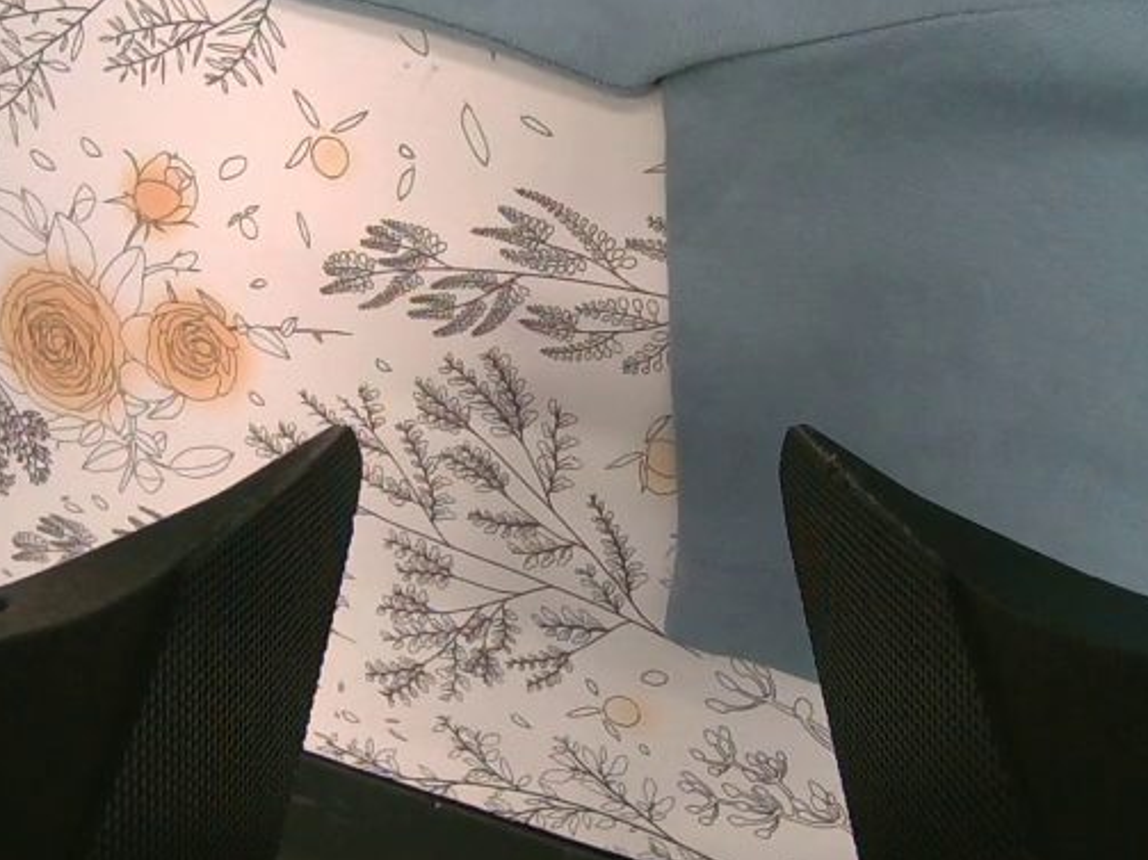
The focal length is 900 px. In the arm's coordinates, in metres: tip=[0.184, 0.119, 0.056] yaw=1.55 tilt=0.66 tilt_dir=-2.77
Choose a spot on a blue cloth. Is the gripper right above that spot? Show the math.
Blue cloth: at (968, 26)
Going straight down, the gripper lands at: (631, 366)
Gap right in the image ~ 0.060 m
Gap up in the image ~ 0.069 m
Image right, in the arm's axes = (cos(yaw), sin(yaw)) = (cos(1.55), sin(1.55)) = (0.021, 1.000)
Image up, in the arm's axes = (-sin(yaw), cos(yaw)) = (-1.000, 0.021)
Move = gap right * image right + gap up * image up = 0.060 * (0.021, 1.000) + 0.069 * (-1.000, 0.021) = (-0.068, 0.061) m
New position = tip + move = (0.184, 0.119) + (-0.068, 0.061) = (0.116, 0.180) m
Distance to move = sqrt((-0.068)**2 + 0.061**2) = 0.091 m
Lined up (within 0.02 m)? 0.091 >= 0.02, so no
